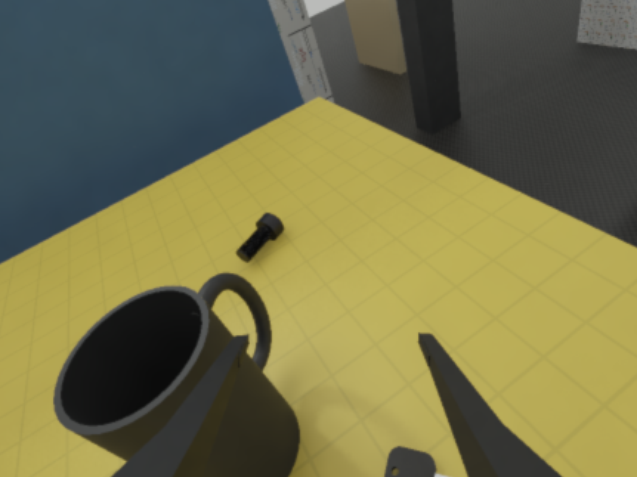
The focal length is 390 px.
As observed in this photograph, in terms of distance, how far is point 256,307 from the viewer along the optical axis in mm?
242

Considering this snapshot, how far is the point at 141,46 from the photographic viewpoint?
560mm

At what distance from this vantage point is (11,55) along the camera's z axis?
1.655 ft

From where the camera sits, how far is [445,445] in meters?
0.207

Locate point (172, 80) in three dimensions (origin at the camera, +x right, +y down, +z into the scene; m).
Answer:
(-0.219, -0.237, 0.598)

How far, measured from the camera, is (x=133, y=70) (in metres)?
0.570

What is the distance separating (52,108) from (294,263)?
44.4 centimetres

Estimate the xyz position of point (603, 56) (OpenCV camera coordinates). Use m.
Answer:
(1.506, -0.956, 2.001)

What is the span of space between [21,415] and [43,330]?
9.2cm

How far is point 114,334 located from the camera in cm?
19.4

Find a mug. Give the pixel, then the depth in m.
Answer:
(150, 364), 0.213 m

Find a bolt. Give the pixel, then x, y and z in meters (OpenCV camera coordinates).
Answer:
(260, 237), at (-0.052, -0.001, 0.361)

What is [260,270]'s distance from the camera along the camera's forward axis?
35.3 cm

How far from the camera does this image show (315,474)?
8.58 inches

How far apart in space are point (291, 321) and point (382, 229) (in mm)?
112
